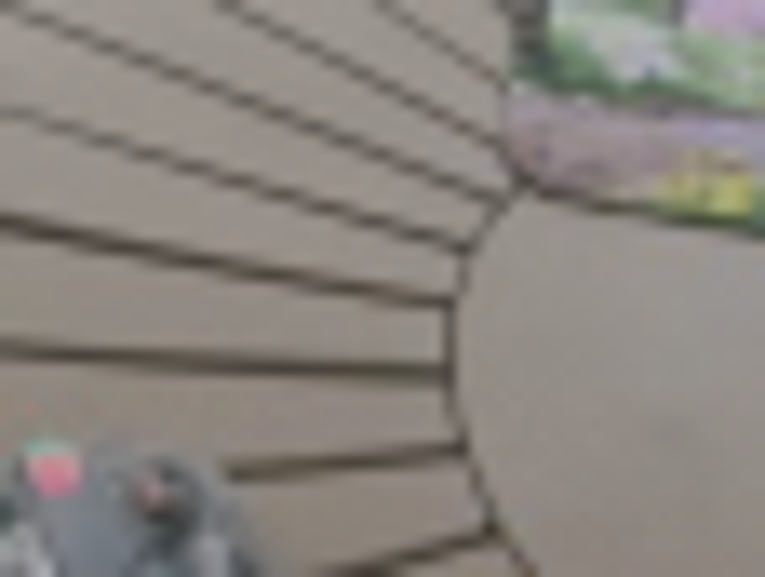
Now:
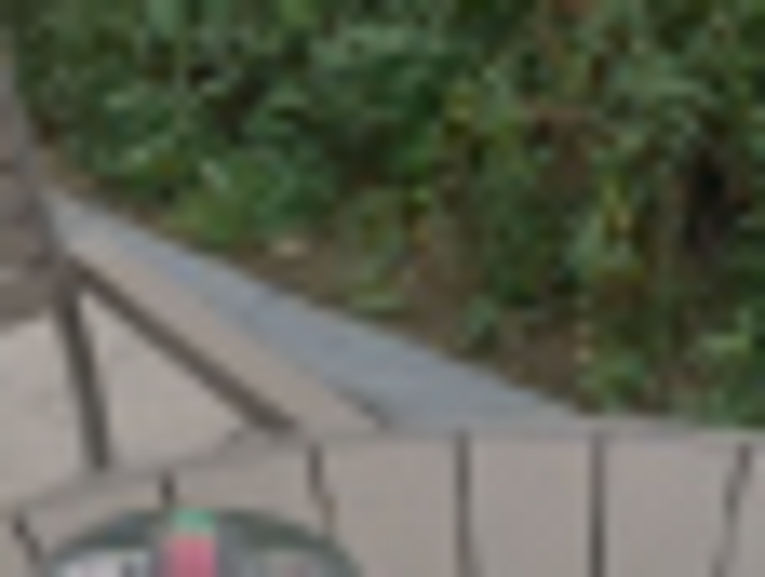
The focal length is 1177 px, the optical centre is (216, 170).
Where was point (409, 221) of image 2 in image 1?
out of view
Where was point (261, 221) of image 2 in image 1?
out of view
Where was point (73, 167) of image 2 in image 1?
out of view
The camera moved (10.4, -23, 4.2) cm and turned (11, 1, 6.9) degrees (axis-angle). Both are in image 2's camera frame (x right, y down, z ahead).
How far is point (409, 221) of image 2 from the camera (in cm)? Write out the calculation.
In image 1: out of view, so can't triangulate
Depth ≈ 222.3 cm
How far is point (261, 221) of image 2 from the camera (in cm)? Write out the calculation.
In image 1: out of view, so can't triangulate
Depth ≈ 235.1 cm
